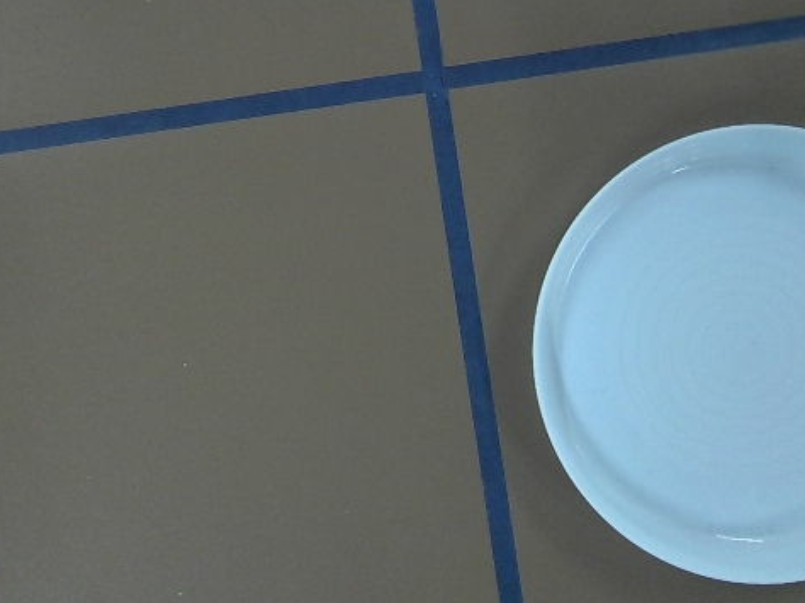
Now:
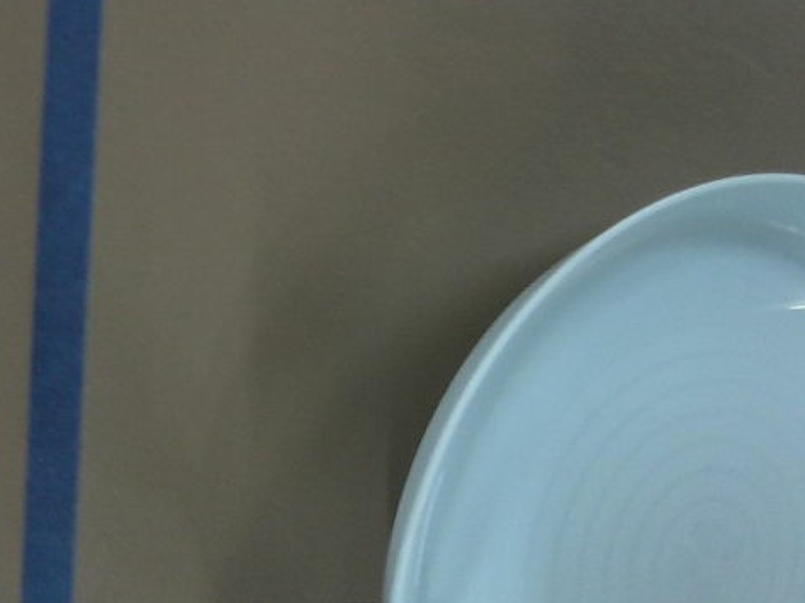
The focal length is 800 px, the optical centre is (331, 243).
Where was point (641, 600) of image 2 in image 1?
[753, 391]
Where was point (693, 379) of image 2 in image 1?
[758, 264]
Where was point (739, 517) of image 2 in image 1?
out of view
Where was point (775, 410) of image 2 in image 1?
out of view
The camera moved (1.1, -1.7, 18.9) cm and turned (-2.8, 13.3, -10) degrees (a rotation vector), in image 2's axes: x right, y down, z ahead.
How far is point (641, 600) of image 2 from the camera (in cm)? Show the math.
In image 1: (753, 391)
Lens distortion: small
With the camera's turn undone = (753, 391) rotated by (2.8, -13.3, 10) degrees = (511, 390)
Parallax in y = 390 − 600 = -210 px
Pixels from centre = 390 − 243 = 147 px
Depth = (focal length × move down − pixels from centre × move ahead) ÷ parallax = (800 × (-1.7) − 147 × 18.9) ÷ (-210) = (-1360 − 2778.3) ÷ (-210) = -4138.3 ÷ (-210) = 19.7 cm
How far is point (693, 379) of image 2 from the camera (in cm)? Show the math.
In image 1: (758, 264)
Lens distortion: small
With the camera's turn undone = (758, 264) rotated by (2.8, -13.3, 10) degrees = (537, 277)
Parallax in x = 537 − 693 = -156 px
Pixels from centre = 537 − 331 = 206 px
Depth = (focal length × move right − pixels from centre × move ahead) ÷ parallax = (800 × 1.1 − 206 × 18.9) ÷ (-156) = (880 − 3893.4) ÷ (-156) = -3013.4 ÷ (-156) = 19.3 cm
